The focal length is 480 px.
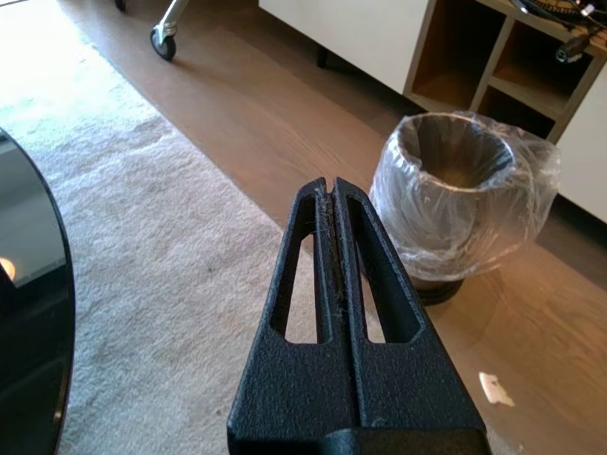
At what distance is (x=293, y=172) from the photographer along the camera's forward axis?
3.920 feet

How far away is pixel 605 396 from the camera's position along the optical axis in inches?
34.32

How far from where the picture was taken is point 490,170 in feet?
2.73

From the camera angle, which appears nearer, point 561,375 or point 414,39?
point 561,375

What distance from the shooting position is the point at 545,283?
102.5 centimetres

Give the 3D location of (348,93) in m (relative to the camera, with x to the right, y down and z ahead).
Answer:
(0.132, -0.399, 1.444)

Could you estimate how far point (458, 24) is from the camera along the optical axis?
1145mm

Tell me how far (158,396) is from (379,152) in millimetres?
804

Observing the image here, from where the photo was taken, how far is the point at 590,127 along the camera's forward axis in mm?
921

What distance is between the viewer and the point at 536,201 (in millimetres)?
769

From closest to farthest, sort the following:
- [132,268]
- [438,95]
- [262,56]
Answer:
[132,268]
[438,95]
[262,56]

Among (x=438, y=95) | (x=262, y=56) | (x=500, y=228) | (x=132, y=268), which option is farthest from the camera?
(x=262, y=56)

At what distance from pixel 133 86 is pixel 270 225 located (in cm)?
66.0

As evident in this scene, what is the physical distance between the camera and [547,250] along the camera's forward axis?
1.09 m

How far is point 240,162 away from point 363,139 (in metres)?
0.34

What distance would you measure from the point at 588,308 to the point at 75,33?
5.374 ft

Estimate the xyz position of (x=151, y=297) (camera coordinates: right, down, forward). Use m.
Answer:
(-0.291, 0.134, 0.914)

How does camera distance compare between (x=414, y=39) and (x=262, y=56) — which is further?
(x=262, y=56)

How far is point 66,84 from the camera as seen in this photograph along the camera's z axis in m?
1.35

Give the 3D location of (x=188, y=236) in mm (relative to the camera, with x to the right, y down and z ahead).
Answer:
(-245, 19, 1022)

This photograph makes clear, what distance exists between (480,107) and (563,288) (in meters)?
0.43

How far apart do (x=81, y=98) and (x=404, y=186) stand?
989mm

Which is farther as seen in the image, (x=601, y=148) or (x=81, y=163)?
(x=81, y=163)
